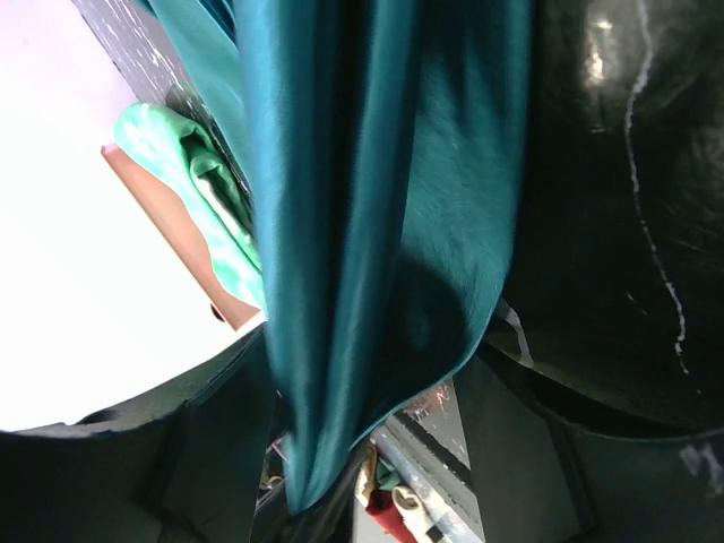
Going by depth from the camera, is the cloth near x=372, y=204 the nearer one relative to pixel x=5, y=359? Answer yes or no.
Yes.

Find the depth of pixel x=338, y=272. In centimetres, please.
Maybe 9.4 centimetres.

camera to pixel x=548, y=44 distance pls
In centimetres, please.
Roughly 6.0 centimetres from the viewpoint.

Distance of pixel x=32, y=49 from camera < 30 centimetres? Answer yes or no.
No.

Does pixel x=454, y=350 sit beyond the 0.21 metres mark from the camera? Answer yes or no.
No.

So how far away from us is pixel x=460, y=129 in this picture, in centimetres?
Roughly 8.0 centimetres.

